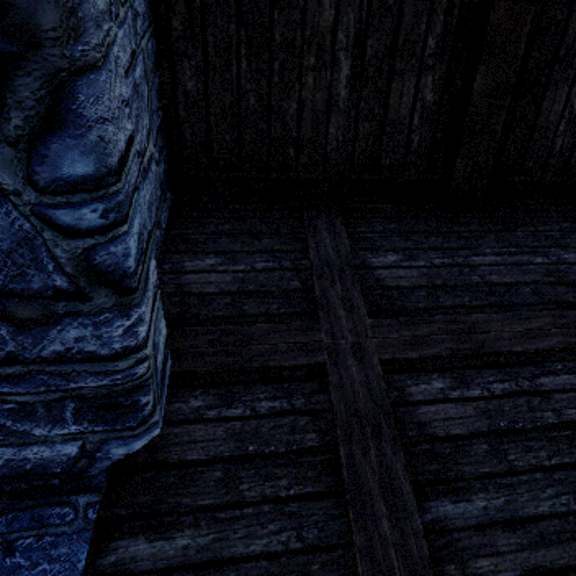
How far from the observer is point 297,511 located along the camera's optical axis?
2.51 metres

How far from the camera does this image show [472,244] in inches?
161

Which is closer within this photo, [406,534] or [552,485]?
[406,534]

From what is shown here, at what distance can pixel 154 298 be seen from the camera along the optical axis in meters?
2.33

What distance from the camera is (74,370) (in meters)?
2.09

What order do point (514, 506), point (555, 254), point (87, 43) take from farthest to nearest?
point (555, 254) → point (514, 506) → point (87, 43)

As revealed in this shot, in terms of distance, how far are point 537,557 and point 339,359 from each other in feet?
4.50

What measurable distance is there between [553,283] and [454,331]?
3.54 feet

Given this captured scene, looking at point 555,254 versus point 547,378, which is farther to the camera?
point 555,254

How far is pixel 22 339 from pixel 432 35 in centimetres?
325

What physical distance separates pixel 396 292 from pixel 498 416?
1109 mm

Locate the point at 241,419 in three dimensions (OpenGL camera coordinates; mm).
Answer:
(-208, -661, -2877)

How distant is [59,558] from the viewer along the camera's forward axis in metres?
2.36

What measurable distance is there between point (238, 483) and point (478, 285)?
215 cm

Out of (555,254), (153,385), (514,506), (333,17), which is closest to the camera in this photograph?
(153,385)

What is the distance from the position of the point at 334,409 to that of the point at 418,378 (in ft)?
1.82

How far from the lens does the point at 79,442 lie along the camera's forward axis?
236cm

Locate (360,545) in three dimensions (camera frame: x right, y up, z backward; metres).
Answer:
(0.34, -1.08, -2.36)

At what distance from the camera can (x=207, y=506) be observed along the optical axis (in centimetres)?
255

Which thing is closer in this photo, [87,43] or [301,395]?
[87,43]

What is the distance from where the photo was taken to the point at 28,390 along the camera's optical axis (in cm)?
214

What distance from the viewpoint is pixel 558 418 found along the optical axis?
285 cm

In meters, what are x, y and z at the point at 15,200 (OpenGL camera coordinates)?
(-0.76, 0.26, -1.61)
